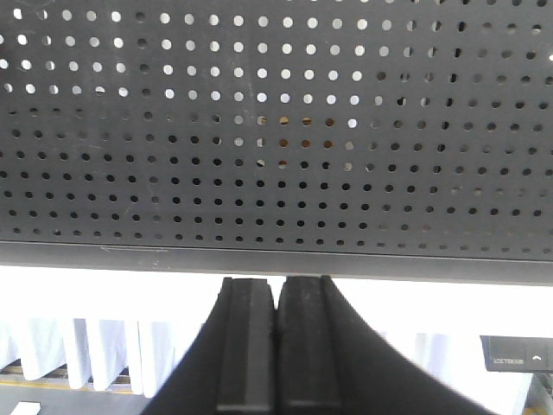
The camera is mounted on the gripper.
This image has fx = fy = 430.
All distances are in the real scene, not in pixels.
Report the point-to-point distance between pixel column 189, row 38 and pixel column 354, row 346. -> Best guess: 25.2 centimetres.
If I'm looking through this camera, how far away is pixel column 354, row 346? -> Its depth is about 8.2 centimetres.
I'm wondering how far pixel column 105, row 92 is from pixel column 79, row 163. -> Straight line: 5.9 centimetres.
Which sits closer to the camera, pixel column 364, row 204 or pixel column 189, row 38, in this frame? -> Going with pixel column 189, row 38.
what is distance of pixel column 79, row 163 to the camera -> 31.9 centimetres from the camera.
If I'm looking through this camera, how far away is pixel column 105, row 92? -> 29.8 centimetres, roughly.
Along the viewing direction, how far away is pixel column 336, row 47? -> I'd estimate 28.5 centimetres.
